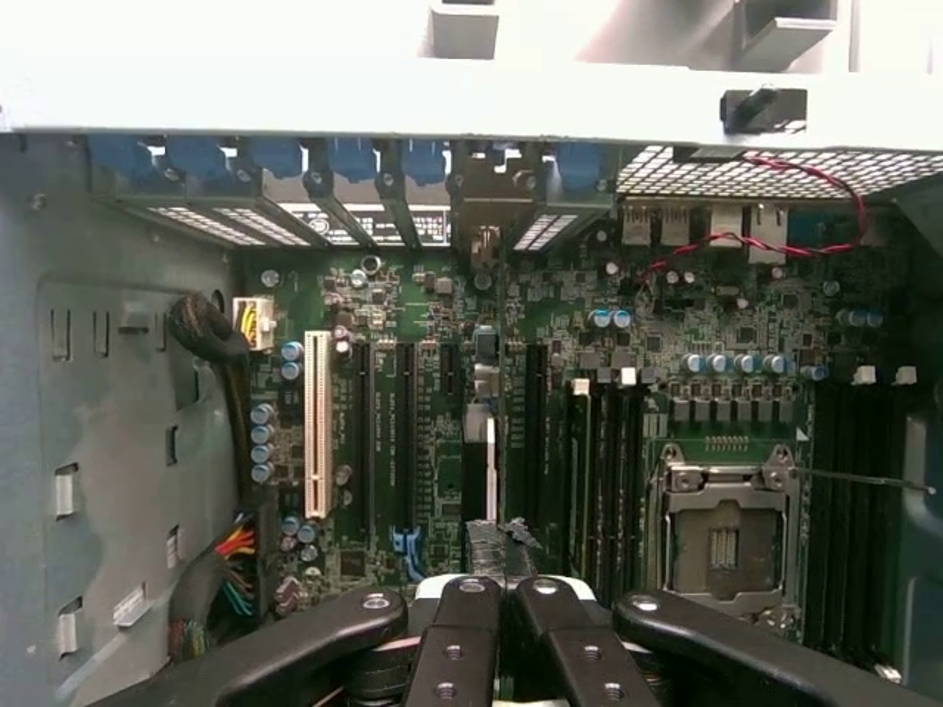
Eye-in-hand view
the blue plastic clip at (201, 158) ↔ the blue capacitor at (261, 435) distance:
5.8 in
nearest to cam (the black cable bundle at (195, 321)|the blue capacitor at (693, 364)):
the black cable bundle
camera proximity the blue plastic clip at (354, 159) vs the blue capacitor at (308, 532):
the blue plastic clip
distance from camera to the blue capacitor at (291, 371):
10.6 in
